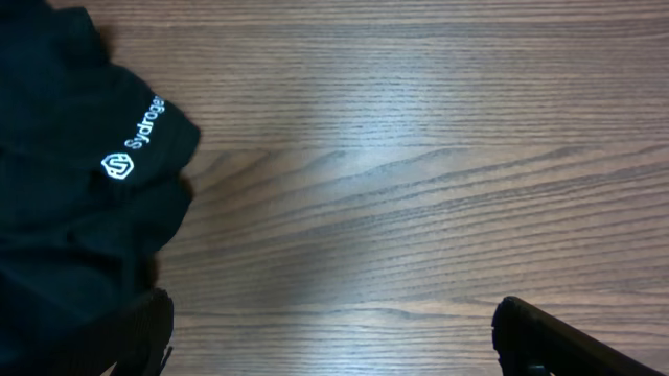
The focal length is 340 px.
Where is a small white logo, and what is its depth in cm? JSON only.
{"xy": [117, 162], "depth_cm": 20.6}
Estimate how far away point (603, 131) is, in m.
0.27
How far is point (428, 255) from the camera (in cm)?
26.6
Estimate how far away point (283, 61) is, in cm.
24.6
